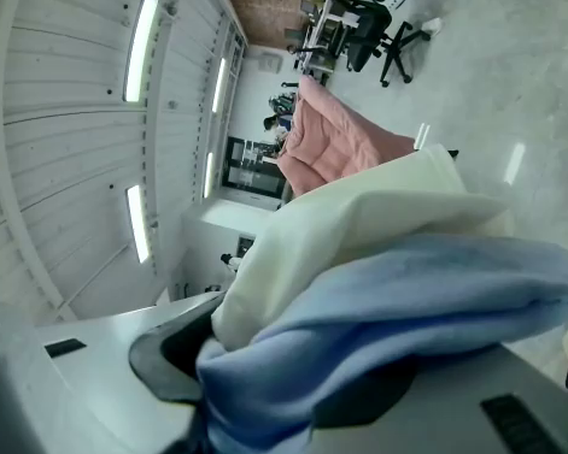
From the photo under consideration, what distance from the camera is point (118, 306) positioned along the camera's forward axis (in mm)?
2250

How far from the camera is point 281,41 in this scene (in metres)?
3.199

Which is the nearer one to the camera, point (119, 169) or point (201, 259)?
point (119, 169)

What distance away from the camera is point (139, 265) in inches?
108.85

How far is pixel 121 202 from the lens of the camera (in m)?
1.991

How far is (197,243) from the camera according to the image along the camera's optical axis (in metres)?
4.398

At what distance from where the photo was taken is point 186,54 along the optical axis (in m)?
2.119

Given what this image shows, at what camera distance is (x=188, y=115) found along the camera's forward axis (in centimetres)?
307.1

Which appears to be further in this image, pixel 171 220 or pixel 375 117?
pixel 171 220

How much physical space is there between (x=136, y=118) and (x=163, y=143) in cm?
84.9

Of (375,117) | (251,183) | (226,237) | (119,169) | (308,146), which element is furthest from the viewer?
(251,183)

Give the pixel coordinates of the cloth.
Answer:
(404, 288)

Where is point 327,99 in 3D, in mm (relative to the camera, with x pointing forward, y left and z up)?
(590, -173, 482)

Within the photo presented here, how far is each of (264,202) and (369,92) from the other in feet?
13.897

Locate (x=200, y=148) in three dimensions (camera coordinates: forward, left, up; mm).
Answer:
(3997, 2066, 1928)

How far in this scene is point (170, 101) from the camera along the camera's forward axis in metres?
2.341

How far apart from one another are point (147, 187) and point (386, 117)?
3378 millimetres

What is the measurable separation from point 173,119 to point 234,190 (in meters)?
2.860
